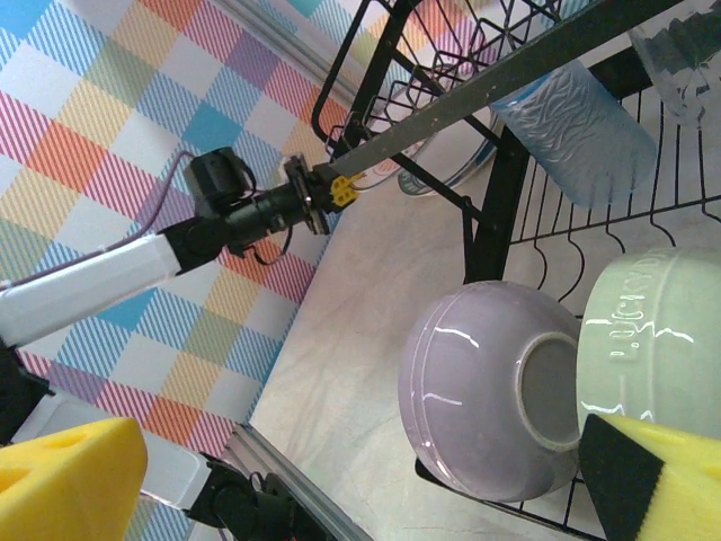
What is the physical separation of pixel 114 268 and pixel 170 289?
0.339 m

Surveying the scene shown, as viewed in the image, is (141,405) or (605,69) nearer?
(605,69)

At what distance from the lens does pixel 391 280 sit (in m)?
0.663

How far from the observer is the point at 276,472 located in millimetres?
648

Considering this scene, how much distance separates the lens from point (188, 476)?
496mm

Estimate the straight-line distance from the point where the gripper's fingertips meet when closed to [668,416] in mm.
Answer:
143

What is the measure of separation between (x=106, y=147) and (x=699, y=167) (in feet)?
2.670

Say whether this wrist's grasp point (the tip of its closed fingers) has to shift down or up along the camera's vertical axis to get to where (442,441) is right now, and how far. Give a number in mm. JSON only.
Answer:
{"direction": "down", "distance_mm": 68}

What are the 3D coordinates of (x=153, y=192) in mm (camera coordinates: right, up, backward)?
(-359, 143, -786)

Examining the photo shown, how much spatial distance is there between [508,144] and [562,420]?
314 mm

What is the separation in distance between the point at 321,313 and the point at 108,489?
713 mm

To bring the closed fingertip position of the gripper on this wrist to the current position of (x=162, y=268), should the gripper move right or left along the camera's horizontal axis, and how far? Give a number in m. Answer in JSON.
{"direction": "left", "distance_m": 0.219}

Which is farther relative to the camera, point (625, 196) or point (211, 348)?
point (211, 348)

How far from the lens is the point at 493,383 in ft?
0.860

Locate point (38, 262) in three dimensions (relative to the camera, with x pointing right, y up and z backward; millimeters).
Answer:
(-504, 16, -698)

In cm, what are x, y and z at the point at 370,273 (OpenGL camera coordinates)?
(2.4, -0.2, -72.4)

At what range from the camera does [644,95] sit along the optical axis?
421mm

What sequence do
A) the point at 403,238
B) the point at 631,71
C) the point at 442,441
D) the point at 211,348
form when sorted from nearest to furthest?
1. the point at 442,441
2. the point at 631,71
3. the point at 403,238
4. the point at 211,348

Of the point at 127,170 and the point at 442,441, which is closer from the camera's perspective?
the point at 442,441

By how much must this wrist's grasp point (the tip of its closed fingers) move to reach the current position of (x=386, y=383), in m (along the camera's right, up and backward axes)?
(0.039, -0.107, -0.469)

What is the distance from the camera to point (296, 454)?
2.129 feet

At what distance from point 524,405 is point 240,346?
69.1 cm

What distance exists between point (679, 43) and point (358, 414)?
499 mm

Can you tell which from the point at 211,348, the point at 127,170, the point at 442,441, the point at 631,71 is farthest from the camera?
the point at 211,348

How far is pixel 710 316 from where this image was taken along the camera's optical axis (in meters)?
0.175

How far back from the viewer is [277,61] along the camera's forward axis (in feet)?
2.975

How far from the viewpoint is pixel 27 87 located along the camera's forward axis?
0.693 m
